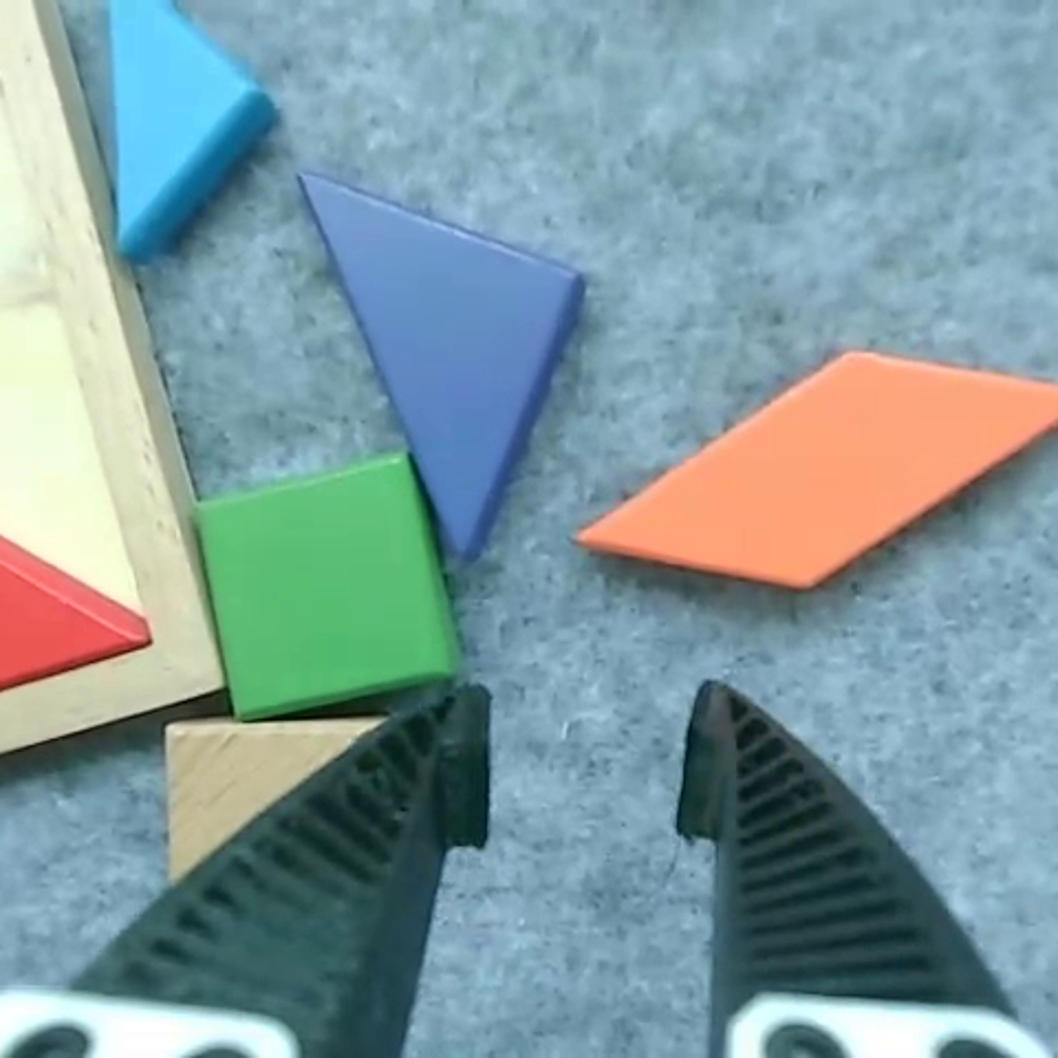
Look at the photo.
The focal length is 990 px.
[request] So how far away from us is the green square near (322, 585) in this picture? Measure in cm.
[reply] That's 15.6 cm.
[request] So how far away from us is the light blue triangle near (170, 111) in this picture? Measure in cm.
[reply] That's 16.0 cm.
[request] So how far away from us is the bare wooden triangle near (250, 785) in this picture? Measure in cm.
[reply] That's 15.7 cm.
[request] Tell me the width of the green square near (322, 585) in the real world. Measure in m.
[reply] My estimate is 0.037 m.
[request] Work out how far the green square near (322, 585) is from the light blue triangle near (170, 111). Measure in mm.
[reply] Around 80 mm, point to point.
